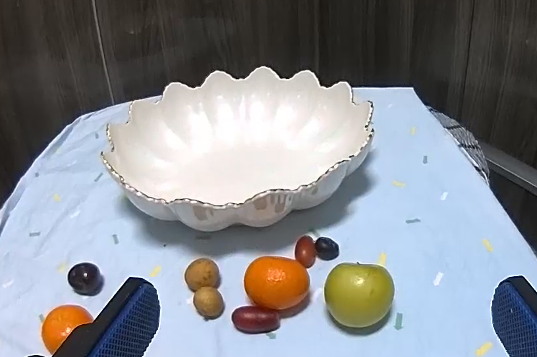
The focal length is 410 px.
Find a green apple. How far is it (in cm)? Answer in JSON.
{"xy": [359, 292], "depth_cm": 25.3}
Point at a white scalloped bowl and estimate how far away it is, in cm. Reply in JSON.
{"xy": [239, 150], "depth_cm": 47.6}
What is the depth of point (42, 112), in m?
0.574
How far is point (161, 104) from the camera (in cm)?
47.4
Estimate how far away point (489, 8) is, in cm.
49.1
